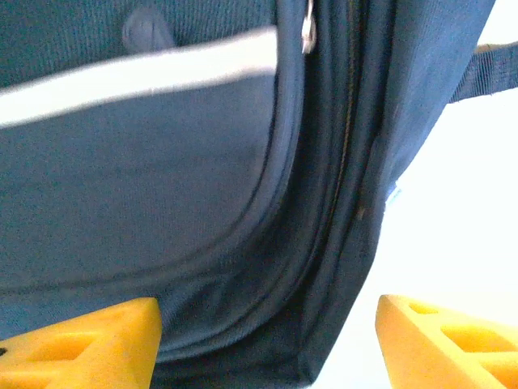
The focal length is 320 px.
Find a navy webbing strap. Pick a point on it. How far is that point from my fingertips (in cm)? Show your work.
Where the fingertips would meet: pixel (267, 310), depth ≈ 9.4 cm
Navy webbing strap: pixel (491, 70), depth ≈ 18.0 cm
Forward = object depth - fingertip depth = 18.0 - 9.4 = 8.6 cm
Right of the fingertips ≈ 13.1 cm
Down from the fingertips ≈ -10.6 cm
Straight-line distance = sqrt(forward^2 + right^2 + down^2) = sqrt(8.6^2 + 13.1^2 + (-10.6)^2) = 18.9 cm
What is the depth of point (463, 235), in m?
0.198
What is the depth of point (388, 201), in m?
0.193
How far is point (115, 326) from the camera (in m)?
0.073
